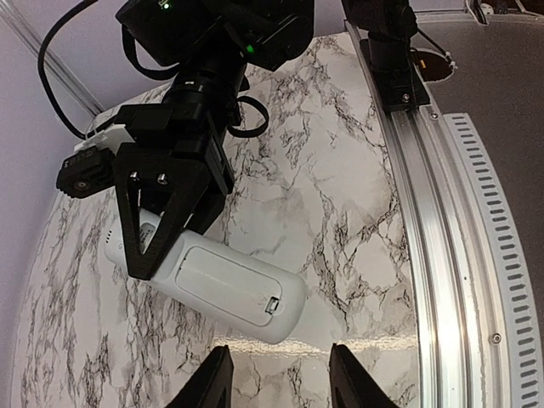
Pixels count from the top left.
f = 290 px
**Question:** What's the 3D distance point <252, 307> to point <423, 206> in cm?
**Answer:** approximately 22.0 cm

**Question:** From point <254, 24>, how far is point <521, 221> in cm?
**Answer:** approximately 32.2 cm

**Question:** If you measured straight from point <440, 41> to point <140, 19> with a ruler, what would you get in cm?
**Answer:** approximately 49.4 cm

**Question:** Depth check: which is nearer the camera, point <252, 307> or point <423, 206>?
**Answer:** point <252, 307>

